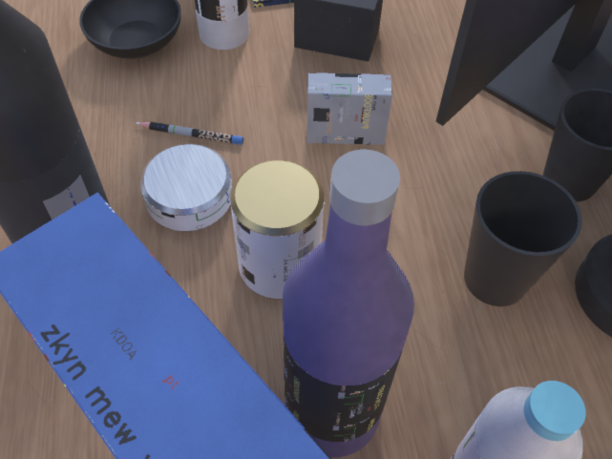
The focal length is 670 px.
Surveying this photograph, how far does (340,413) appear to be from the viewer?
17.34 inches

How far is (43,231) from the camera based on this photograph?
0.946 ft

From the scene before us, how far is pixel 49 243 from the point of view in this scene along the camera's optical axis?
0.285 meters

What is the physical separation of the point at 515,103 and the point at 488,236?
0.266m

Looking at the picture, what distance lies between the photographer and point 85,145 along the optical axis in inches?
20.45

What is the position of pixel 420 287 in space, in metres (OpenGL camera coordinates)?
(0.103, -0.052, -0.609)

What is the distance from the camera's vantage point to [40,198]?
49.4 centimetres

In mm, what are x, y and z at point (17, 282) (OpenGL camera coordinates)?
(-118, -22, -274)

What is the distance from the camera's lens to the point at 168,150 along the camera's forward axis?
648 millimetres

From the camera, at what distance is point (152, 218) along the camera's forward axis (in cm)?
64.6

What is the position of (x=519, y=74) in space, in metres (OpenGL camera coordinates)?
(0.237, 0.172, -0.749)

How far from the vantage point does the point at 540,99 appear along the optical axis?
728mm

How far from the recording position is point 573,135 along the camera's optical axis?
593 mm

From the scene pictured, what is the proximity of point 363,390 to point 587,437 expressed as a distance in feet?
0.767

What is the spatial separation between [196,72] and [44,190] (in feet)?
1.032

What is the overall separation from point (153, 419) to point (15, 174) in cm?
28.8
